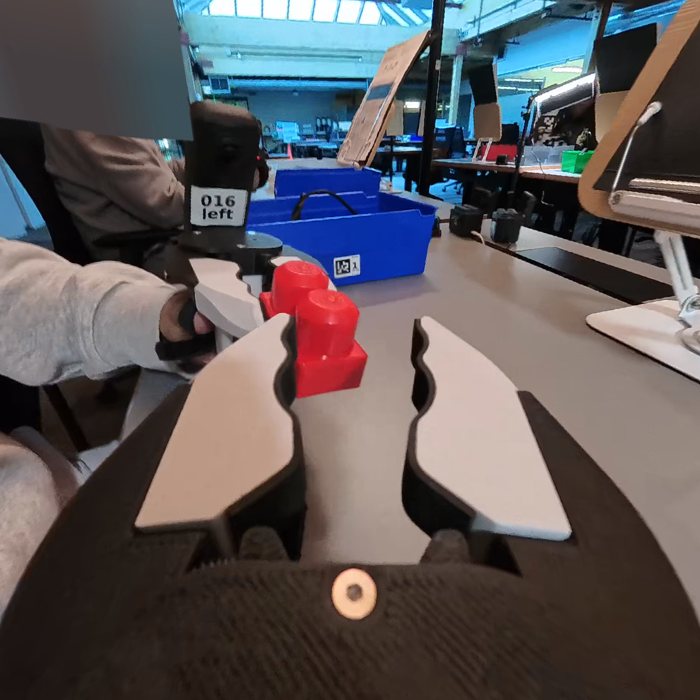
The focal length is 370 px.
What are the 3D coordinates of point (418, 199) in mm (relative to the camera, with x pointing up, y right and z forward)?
(529, 244, 1258)

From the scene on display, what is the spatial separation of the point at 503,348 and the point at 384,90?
1.257m

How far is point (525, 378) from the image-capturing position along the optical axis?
0.335m

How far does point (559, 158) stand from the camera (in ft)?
7.565

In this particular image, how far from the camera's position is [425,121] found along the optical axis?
5.199 feet

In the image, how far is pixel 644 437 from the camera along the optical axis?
268mm

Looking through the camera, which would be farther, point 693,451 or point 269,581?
point 693,451

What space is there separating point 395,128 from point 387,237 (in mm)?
3866

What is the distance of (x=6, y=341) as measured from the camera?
307 mm

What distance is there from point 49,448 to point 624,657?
1.501 ft

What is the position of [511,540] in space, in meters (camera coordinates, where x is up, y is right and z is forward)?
(-0.032, 0.027, 0.062)

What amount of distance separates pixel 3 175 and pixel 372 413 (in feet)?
17.143

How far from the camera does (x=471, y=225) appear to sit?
767 millimetres

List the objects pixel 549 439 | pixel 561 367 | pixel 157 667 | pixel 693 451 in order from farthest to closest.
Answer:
pixel 561 367
pixel 693 451
pixel 549 439
pixel 157 667

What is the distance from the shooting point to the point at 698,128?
0.990 ft

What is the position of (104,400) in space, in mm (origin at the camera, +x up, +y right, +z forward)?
(-192, -954, 1468)

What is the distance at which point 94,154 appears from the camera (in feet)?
2.786

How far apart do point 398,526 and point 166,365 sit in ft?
0.778

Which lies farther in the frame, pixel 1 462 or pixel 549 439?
pixel 1 462

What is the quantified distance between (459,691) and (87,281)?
374mm

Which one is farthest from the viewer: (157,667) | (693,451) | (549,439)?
(693,451)

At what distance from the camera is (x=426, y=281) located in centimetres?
55.7

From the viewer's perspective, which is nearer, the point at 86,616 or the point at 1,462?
the point at 86,616
